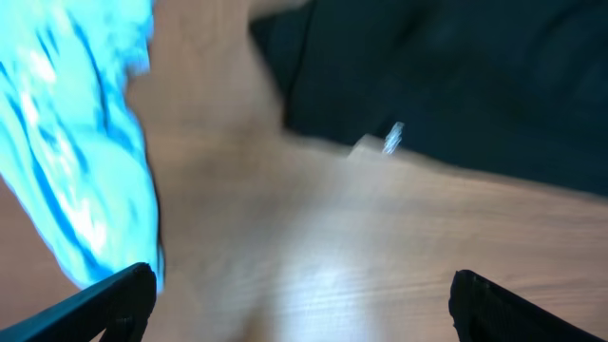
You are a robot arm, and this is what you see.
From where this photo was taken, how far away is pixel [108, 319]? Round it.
7 centimeters.
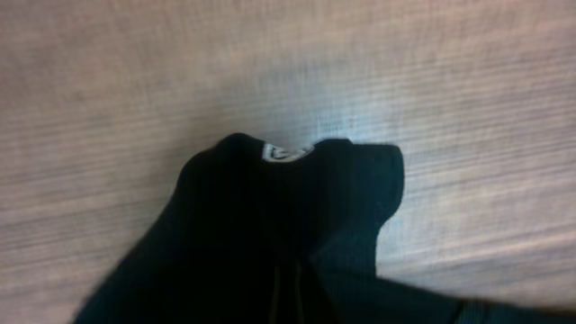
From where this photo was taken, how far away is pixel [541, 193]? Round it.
11 centimeters.
